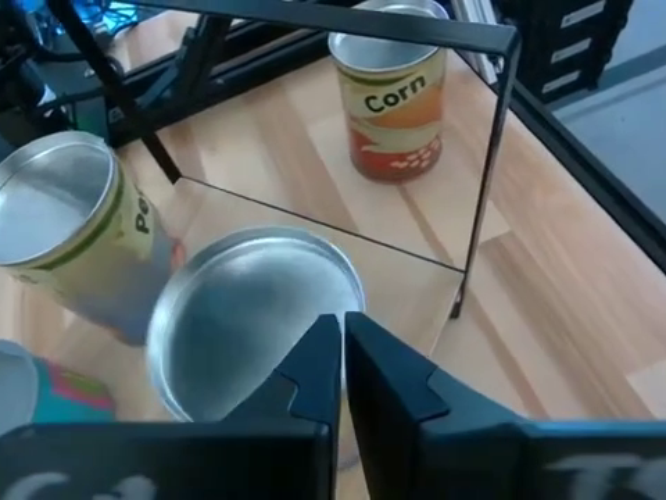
Operator: How far must you still advance to be level with the Corn can at (396, 96)? I need it in centimetres. Number only.
Robot: 14.6
Operator: According to the camera on the gripper, do we move up or down to point at the Corn can at (396, 96)?
Robot: up
Operator: How far must I translate sideways so my jaws align with the Corn can at (396, 96)? I need it in centimetres.
Robot: 4.0 right
